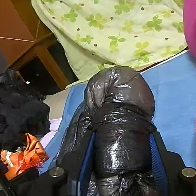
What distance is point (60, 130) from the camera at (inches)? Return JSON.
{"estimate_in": 35.4}
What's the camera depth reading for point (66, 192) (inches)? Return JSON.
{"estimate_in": 2.8}
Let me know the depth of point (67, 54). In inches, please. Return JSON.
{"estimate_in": 54.3}
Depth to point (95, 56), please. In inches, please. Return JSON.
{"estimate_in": 49.9}
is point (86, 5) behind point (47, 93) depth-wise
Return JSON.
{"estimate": false}
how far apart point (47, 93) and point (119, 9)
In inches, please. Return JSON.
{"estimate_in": 31.4}
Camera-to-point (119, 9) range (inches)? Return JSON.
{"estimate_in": 42.4}
